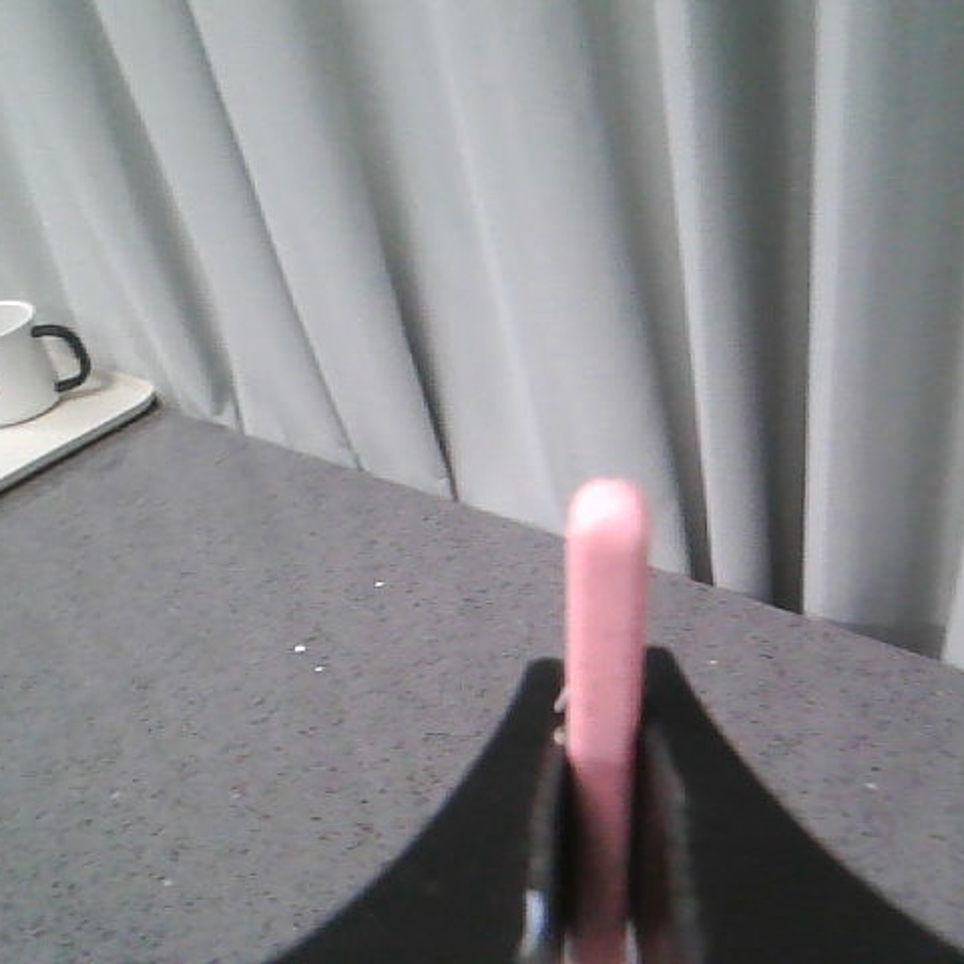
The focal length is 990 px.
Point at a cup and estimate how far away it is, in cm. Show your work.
Location: (7, 380)
Edge pixels: (23, 302), (23, 420)
Size in the image = 420 − 302 = 118 px
Real size ≈ 11.1 cm
Depth = focal length × real size ÷ size in the image = 990 × 11.1 ÷ 118 = 93.1 cm
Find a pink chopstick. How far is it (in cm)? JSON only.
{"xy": [609, 513], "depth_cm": 8.4}
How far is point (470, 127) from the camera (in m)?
0.54
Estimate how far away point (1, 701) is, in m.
0.60
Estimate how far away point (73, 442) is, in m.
0.85
